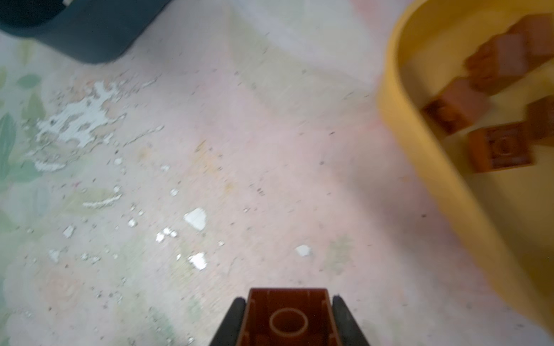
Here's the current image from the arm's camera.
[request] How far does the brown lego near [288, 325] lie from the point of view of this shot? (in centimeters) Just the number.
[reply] 8.3
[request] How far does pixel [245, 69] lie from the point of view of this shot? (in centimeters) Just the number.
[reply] 23.0
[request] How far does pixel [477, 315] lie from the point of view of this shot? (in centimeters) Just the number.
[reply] 19.2
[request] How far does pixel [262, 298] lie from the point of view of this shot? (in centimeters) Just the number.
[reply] 8.8
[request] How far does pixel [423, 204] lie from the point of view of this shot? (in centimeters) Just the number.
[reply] 20.4
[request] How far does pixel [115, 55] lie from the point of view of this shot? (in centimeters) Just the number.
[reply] 23.6
